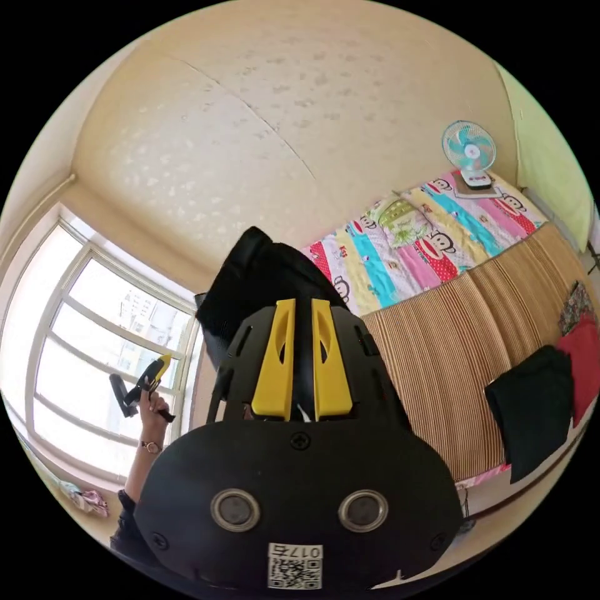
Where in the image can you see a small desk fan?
[469, 150]

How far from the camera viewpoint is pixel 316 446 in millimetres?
43

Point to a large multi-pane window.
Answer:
(93, 350)

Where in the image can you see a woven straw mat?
(450, 362)

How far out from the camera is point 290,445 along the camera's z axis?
0.044 m

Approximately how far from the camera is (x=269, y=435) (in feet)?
0.151

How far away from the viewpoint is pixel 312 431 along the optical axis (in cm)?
4.8

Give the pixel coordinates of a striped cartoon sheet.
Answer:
[400,250]

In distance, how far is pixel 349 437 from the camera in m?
0.045

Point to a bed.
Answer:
(437, 325)

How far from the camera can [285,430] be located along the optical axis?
0.048 m

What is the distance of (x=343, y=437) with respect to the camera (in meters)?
0.045
